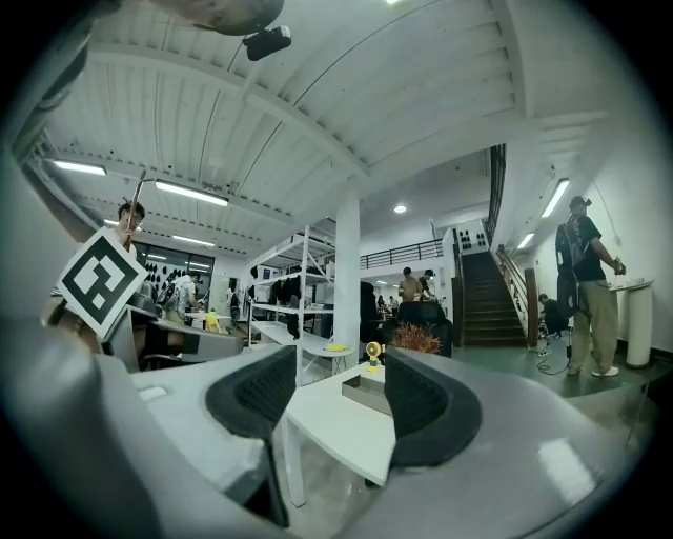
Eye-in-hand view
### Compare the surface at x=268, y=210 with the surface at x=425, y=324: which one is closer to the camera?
surface at x=425, y=324

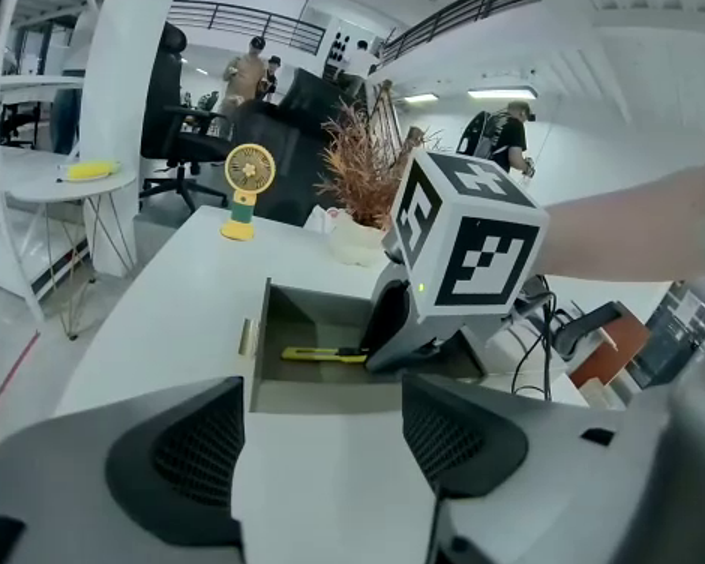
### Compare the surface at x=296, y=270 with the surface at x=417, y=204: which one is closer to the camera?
surface at x=417, y=204

